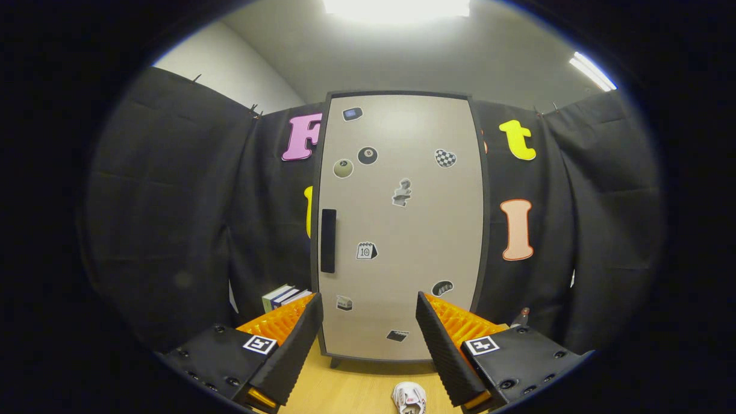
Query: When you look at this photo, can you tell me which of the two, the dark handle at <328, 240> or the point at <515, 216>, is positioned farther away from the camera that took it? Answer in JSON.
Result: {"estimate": "point at <515, 216>"}
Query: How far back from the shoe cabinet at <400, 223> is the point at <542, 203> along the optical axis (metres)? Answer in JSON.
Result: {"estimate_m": 0.237}
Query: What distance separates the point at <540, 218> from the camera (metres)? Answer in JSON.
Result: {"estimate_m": 0.622}
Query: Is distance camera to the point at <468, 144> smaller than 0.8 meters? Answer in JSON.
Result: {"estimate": true}
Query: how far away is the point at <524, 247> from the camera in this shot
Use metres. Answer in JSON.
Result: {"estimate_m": 0.635}
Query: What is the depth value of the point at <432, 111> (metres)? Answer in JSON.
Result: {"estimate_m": 0.397}
